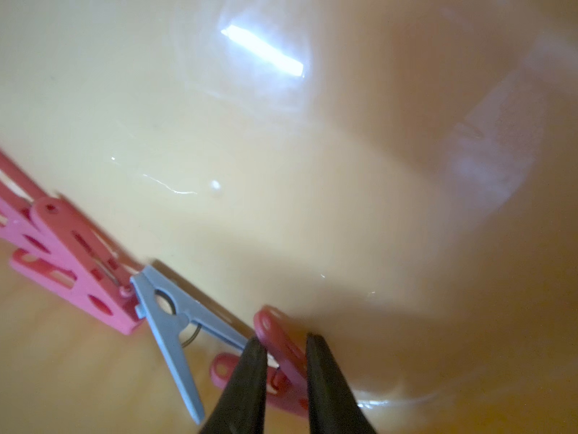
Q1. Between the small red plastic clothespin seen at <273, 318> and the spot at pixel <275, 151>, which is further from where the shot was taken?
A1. The small red plastic clothespin seen at <273, 318>.

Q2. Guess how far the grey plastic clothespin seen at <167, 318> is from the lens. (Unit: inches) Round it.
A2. 4 in.

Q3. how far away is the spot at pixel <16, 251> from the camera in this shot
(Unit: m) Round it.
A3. 0.10 m.

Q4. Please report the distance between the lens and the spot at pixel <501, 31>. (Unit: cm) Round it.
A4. 4 cm.

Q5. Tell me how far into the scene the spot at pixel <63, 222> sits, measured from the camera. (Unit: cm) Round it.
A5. 9 cm.

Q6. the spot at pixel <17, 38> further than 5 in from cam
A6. No.

